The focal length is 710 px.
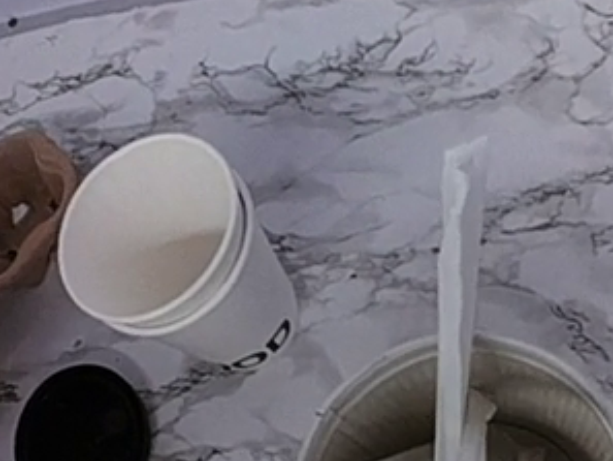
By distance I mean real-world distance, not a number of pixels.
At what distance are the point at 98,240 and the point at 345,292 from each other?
0.476 ft

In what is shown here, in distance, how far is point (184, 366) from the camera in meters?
0.407

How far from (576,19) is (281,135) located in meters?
0.211

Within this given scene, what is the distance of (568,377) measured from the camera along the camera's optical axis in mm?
202

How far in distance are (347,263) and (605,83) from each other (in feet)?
0.642

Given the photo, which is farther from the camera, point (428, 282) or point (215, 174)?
point (428, 282)

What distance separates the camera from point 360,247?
0.408 metres

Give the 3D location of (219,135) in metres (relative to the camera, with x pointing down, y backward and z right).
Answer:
(-0.063, -0.475, -0.059)

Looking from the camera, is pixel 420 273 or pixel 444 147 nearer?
pixel 420 273

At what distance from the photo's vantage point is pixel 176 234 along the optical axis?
0.338 m

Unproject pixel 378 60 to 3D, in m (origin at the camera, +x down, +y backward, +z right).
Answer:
(-0.113, -0.466, 0.047)

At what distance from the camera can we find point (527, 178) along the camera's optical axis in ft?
1.302

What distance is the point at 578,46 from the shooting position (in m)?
0.428

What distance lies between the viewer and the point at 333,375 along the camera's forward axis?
14.91 inches

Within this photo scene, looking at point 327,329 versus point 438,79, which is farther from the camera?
point 438,79

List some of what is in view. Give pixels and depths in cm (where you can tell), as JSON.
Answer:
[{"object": "stacked cups", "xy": [170, 257], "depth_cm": 34.1}, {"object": "wrapped utensil", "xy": [453, 350]}, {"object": "takeout coffee", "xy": [81, 437], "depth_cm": 40.3}]

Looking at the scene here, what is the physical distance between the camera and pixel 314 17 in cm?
50.0

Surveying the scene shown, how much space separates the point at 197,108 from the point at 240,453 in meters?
0.240
